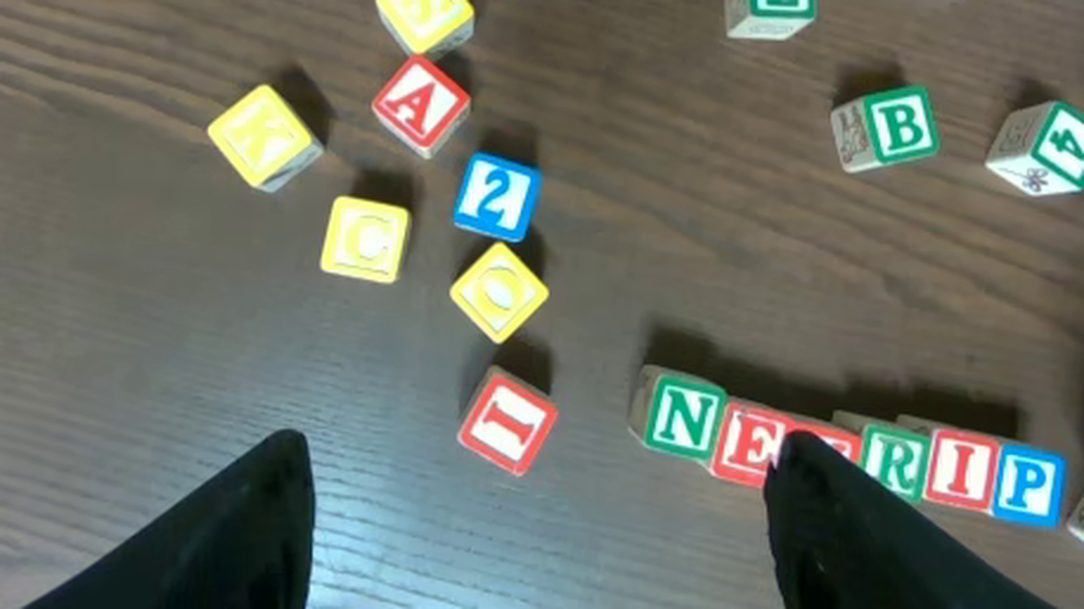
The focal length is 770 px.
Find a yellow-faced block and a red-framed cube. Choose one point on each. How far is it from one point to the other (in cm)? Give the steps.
Yellow-faced block: pixel (500, 295), depth ≈ 30.7 cm
Red-framed cube: pixel (422, 105), depth ≈ 30.9 cm
Gap across the image ≈ 8.2 cm
Depth gap = 30.9 - 30.7 = 0.2 cm
Total distance = sqrt(gap across the image^2 + depth gap^2) = sqrt(8.2^2 + 0.2^2) = 8.2 cm
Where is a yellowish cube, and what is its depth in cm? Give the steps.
Position in the image: (271, 145)
Edges: (237, 105), (293, 175)
Apparent span = sqrt((293 - 237)^2 + (175 - 105)^2) = 90 px
Actual span ≈ 3.5 cm
Distance = focal length * actual span / apparent span = 770 * 3.5 / 90 = 29.9 cm
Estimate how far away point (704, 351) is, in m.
0.344
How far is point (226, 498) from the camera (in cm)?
7.4
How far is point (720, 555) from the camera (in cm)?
33.8
